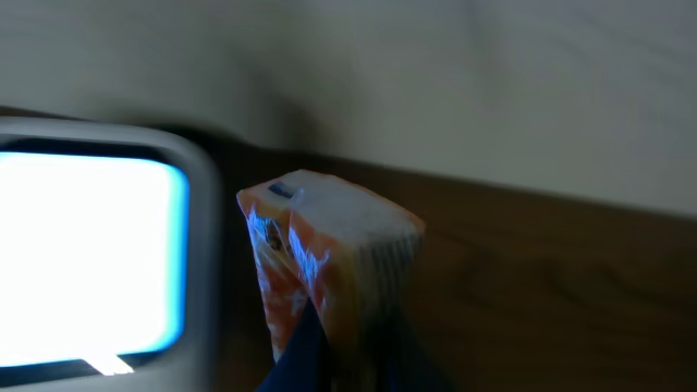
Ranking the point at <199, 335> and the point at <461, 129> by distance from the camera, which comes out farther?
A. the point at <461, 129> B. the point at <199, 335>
A
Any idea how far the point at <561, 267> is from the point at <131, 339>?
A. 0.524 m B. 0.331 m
B
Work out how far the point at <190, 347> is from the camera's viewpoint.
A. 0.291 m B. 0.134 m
B
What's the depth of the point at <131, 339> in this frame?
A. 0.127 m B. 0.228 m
A
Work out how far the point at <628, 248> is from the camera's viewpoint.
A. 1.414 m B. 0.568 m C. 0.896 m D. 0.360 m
D
